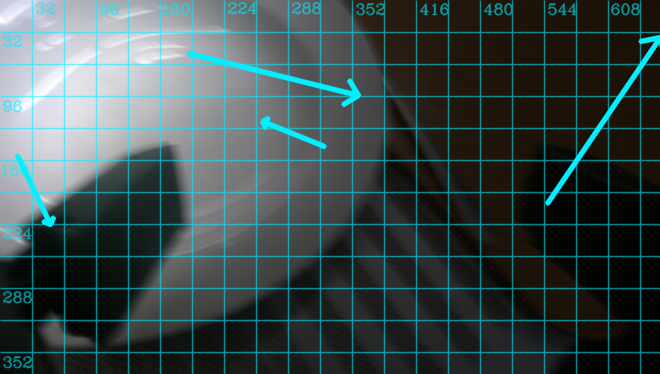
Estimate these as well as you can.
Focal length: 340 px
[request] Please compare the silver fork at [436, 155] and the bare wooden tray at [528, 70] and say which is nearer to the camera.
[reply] silver fork
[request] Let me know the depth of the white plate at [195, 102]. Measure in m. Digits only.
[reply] 0.178
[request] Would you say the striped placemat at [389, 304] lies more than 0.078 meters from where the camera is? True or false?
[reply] true
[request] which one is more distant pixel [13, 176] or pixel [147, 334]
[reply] pixel [13, 176]
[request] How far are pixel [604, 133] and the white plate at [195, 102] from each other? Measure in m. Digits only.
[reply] 0.254
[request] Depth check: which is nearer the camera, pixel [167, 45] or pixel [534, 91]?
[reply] pixel [167, 45]
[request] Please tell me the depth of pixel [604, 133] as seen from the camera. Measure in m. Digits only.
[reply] 0.219
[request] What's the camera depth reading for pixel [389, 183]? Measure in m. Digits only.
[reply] 0.183
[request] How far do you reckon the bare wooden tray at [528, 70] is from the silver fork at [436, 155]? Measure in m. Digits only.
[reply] 0.109
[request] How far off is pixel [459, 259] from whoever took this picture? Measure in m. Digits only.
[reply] 0.170
